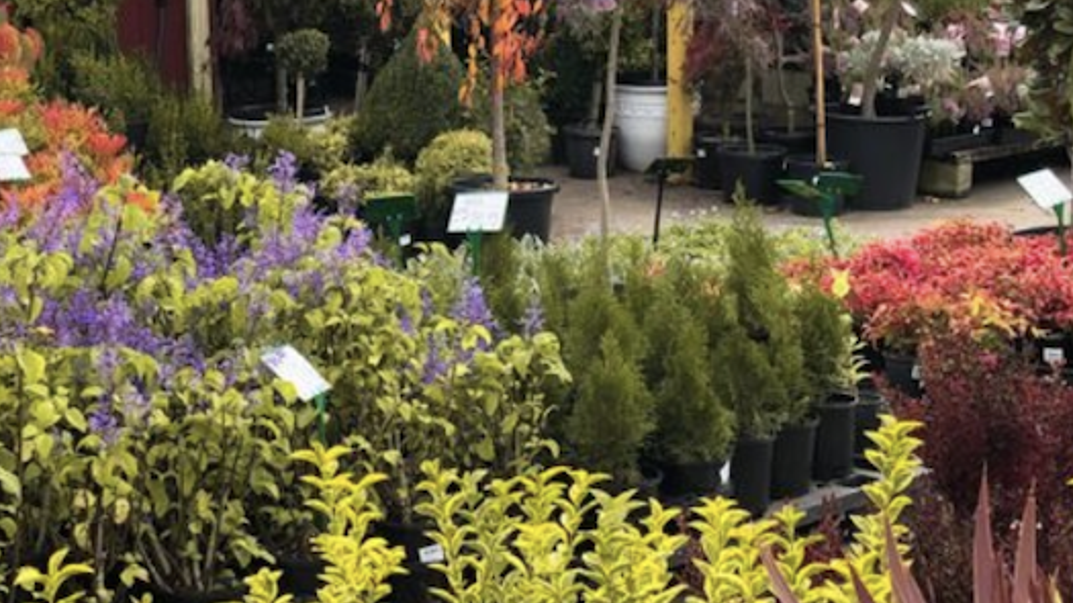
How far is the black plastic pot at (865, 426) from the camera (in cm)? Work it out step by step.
Edge pixels: (874, 379), (861, 470)
Actual span: about 24.9 cm
Span in the image = sqrt((874 - 861)^2 + (470 - 379)^2) = 92 px
Focal length: about 1990 px
Distance = focal length * actual span / span in the image = 1990 * 24.9 / 92 = 538.6 cm
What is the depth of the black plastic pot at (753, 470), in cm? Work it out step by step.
Edge pixels: (753, 437), (750, 513)
Actual span: about 18.8 cm
Span in the image = sqrt((753 - 750)^2 + (513 - 437)^2) = 76 px
Distance = focal length * actual span / span in the image = 1990 * 18.8 / 76 = 492.3 cm
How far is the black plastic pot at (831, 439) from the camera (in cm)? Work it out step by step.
Edge pixels: (839, 394), (830, 482)
Actual span: about 23.8 cm
Span in the image = sqrt((839 - 830)^2 + (482 - 394)^2) = 88 px
Distance = focal length * actual span / span in the image = 1990 * 23.8 / 88 = 538.2 cm
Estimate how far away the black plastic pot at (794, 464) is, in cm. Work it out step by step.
Edge pixels: (799, 421), (791, 499)
Actual span: about 20.3 cm
Span in the image = sqrt((799 - 791)^2 + (499 - 421)^2) = 78 px
Distance = focal length * actual span / span in the image = 1990 * 20.3 / 78 = 517.9 cm
